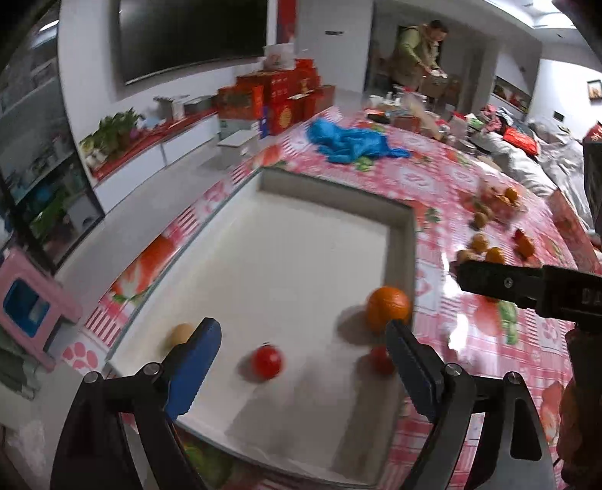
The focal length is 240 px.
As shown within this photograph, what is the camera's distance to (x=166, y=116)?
55.77 inches

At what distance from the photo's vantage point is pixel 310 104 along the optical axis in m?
2.17

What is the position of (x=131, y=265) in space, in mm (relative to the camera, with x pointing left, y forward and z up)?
(163, 184, -18)

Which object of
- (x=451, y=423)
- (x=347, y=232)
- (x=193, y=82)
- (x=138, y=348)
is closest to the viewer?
(x=451, y=423)

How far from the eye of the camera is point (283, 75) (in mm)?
1753

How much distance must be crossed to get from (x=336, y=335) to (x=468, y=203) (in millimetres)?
371

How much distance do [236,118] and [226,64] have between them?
2.699ft

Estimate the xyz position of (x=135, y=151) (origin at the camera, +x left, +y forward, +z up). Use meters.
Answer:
(1.027, 1.123, 0.597)

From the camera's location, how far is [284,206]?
0.30m

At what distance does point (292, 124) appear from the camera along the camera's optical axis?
2137mm

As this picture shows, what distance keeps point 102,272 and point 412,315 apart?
4.119 ft

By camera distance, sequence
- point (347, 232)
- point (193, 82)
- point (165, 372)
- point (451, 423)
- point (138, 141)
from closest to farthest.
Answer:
point (451, 423)
point (165, 372)
point (347, 232)
point (138, 141)
point (193, 82)

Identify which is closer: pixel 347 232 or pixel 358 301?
pixel 358 301

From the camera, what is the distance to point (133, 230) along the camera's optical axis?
3.414 ft

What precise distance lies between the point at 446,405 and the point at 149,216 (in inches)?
55.48

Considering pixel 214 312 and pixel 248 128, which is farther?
pixel 248 128

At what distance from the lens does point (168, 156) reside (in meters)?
1.39

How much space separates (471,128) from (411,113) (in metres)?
1.81

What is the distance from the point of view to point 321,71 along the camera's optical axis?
11.582 ft

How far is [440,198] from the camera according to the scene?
14.22 inches

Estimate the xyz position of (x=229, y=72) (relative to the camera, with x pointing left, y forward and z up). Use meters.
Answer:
(0.733, 1.891, 1.784)

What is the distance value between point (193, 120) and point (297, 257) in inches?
68.47

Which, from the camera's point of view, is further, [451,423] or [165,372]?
[165,372]
